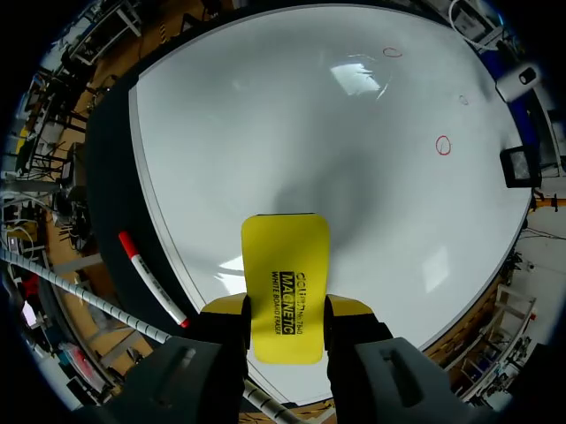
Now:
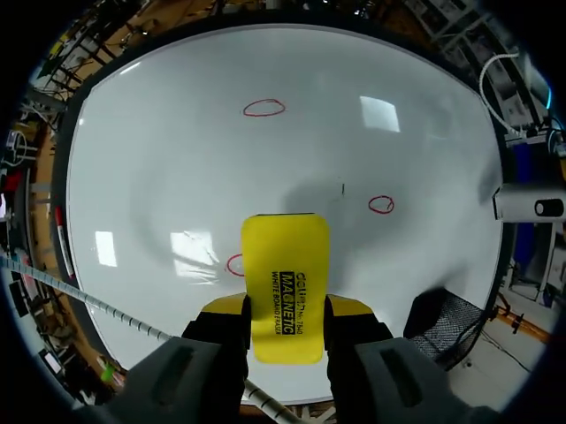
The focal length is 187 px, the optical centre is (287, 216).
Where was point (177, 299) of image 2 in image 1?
[418, 205]
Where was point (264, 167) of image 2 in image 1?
[418, 84]
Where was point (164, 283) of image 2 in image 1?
[403, 194]
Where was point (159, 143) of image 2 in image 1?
[338, 71]
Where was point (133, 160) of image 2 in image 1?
[313, 86]
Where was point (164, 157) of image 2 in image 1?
[352, 80]
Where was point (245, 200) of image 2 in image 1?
[423, 103]
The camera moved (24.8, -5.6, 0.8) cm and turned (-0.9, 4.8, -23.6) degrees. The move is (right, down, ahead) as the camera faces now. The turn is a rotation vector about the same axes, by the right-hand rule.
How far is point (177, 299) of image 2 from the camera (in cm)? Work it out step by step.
Same point in image 1: (418, 205)
Lens distortion: too large to triangulate
Depth by eye ≈ 17.0 cm
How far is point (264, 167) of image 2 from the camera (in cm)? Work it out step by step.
Same point in image 1: (418, 84)
Lens distortion: too large to triangulate
Depth by eye ≈ 16.7 cm
